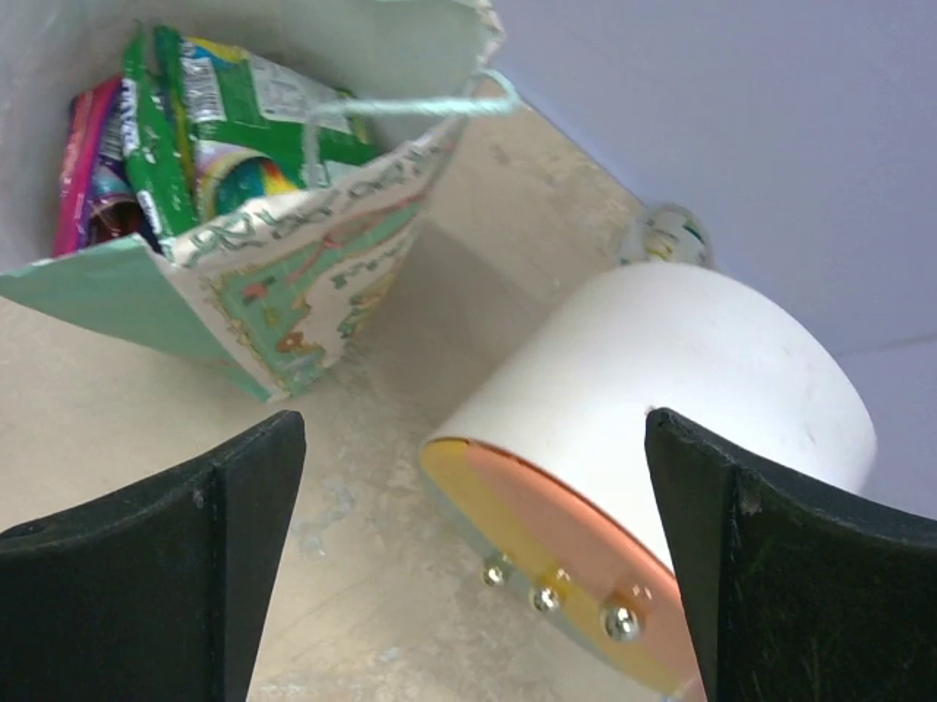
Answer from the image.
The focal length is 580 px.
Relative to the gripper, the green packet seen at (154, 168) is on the left.
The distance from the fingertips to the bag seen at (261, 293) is 16.1 centimeters.
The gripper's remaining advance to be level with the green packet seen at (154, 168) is 15.1 centimeters.
